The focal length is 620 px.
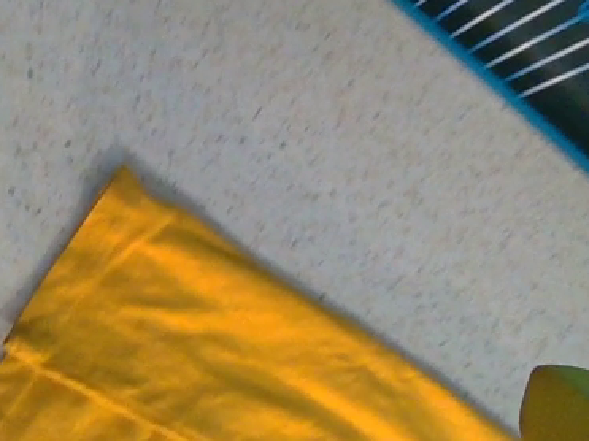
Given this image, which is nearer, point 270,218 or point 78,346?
point 78,346

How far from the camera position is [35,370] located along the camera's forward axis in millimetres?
305

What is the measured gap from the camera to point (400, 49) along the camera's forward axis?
1.440 ft

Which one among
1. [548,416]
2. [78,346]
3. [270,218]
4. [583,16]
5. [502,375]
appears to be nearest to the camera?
[548,416]

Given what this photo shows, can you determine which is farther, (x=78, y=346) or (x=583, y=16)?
(x=583, y=16)

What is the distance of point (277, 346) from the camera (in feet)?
1.196

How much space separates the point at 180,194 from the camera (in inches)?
13.97

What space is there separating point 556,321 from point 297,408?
0.214 m

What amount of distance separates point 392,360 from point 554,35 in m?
0.246

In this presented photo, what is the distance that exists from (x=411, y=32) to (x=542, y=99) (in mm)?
122

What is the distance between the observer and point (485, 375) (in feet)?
1.424

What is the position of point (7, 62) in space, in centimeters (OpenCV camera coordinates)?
(-15.8, -8.7, 31.9)

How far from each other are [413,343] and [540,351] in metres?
0.106

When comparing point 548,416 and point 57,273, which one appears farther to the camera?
point 57,273

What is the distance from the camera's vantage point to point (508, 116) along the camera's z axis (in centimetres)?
47.5

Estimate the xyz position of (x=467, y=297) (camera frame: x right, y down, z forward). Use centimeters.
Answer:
(11.5, 5.1, 43.6)

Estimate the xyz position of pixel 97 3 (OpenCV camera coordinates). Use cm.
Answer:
(-11.6, -12.8, 34.6)

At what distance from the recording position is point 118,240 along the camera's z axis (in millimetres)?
324

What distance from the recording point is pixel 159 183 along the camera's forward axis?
35.0 cm

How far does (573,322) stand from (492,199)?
10.8 cm

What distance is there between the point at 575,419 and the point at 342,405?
0.305m

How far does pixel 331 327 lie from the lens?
38.1 centimetres

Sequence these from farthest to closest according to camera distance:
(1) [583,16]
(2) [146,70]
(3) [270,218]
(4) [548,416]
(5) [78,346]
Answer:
(1) [583,16], (3) [270,218], (2) [146,70], (5) [78,346], (4) [548,416]
